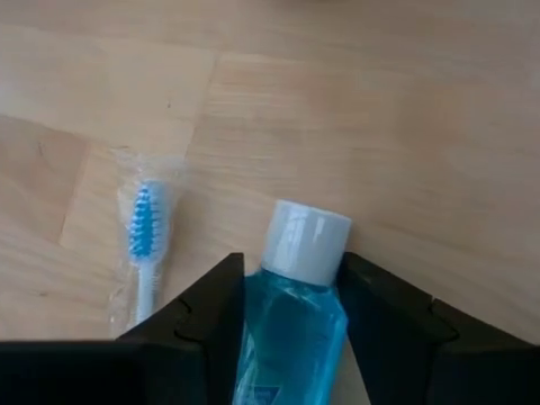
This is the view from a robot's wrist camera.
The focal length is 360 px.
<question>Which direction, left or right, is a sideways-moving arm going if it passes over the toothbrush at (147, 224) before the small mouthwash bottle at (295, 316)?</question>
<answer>right</answer>
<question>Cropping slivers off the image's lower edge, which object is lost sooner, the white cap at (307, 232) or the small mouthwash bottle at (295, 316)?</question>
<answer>the small mouthwash bottle</answer>
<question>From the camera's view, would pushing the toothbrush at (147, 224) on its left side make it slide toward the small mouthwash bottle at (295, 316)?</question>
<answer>yes</answer>
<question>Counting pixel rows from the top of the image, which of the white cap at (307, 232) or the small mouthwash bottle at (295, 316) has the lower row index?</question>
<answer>the white cap</answer>
